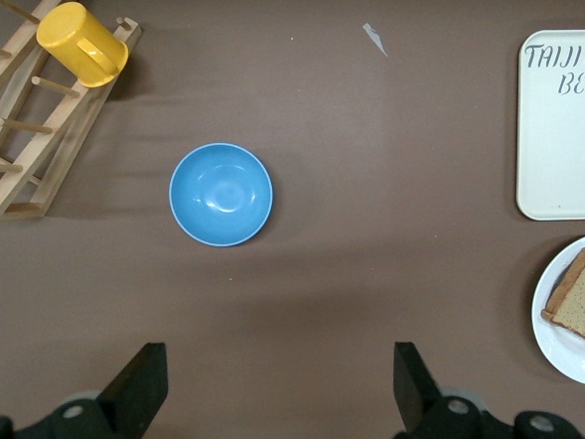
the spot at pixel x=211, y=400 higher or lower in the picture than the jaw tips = Lower.
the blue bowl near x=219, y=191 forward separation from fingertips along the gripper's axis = 37.6 cm.
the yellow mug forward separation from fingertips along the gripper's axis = 27.7 cm.
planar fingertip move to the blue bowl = 11.0 cm to the left; 4.9 cm up.
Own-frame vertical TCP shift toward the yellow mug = Up.
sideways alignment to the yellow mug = 25.1 cm to the left.
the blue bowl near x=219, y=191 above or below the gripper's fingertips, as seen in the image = Above.
